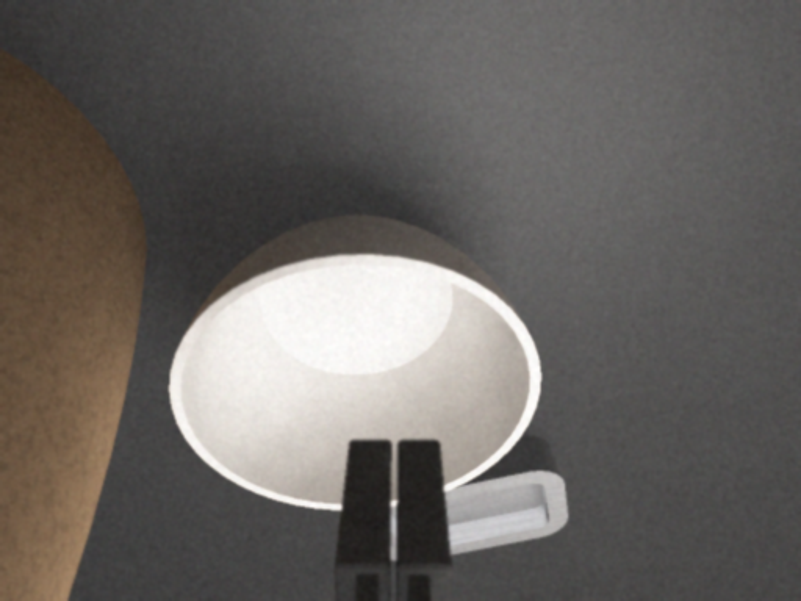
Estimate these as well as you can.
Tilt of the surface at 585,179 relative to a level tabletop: 0°
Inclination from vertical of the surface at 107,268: 8°
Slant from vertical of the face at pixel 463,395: 20°
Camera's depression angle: 52°
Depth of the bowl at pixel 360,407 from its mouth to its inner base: 41 millimetres
